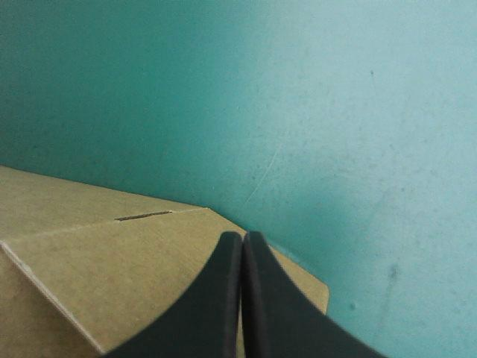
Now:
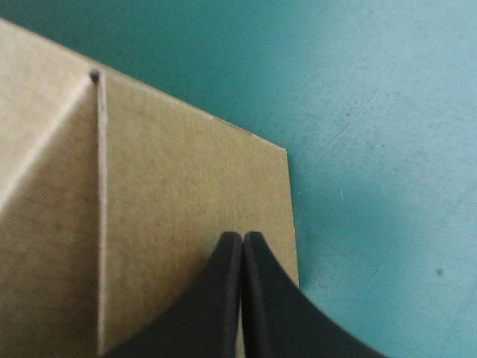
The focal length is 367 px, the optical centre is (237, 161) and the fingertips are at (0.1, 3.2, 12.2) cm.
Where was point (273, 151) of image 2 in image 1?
[196, 213]
